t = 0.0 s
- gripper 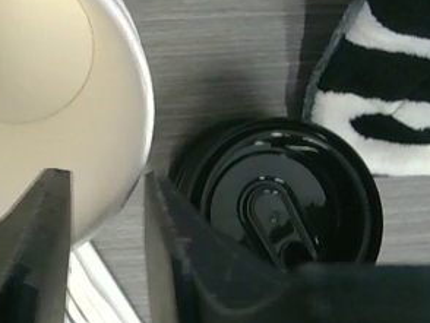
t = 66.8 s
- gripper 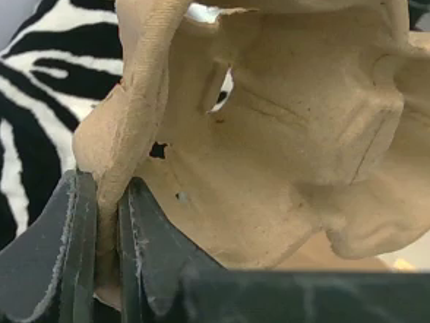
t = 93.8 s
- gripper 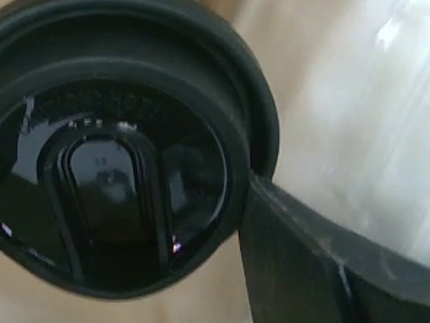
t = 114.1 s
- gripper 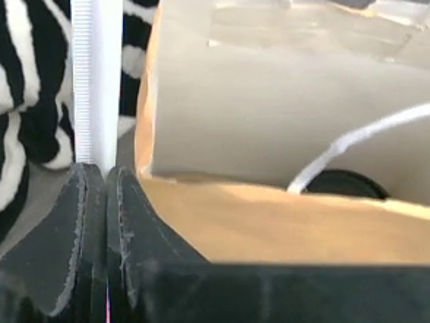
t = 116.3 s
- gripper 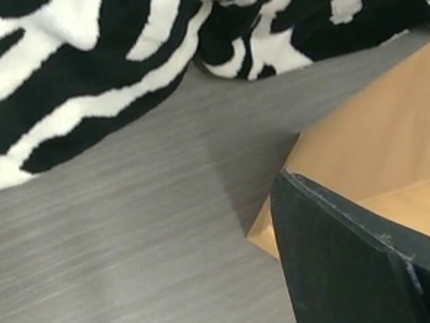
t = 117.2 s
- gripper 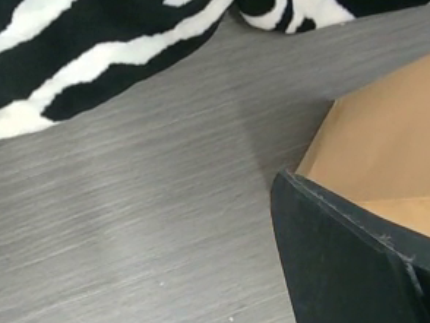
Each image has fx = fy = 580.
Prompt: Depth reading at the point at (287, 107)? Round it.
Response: around 49 centimeters

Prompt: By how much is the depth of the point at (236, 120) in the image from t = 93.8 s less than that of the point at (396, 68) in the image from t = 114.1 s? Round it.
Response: 23 centimeters

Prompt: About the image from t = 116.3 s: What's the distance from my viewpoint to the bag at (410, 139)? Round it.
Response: around 30 centimeters

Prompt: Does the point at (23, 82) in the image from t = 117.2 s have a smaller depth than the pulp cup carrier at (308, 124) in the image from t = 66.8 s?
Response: no

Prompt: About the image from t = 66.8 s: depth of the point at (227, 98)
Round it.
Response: around 20 centimeters

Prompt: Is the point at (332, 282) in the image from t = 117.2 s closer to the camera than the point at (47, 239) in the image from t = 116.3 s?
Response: yes

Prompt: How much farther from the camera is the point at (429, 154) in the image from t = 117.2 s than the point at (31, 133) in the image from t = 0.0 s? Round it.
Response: 11 centimeters

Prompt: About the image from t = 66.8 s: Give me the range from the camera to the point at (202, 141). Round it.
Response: around 20 centimeters

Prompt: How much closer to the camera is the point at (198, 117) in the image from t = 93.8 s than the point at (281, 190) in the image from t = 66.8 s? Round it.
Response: 7 centimeters

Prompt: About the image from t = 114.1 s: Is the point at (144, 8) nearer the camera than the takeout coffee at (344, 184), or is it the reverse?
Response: the takeout coffee at (344, 184)

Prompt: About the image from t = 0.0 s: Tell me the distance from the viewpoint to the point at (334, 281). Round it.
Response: around 4 centimeters

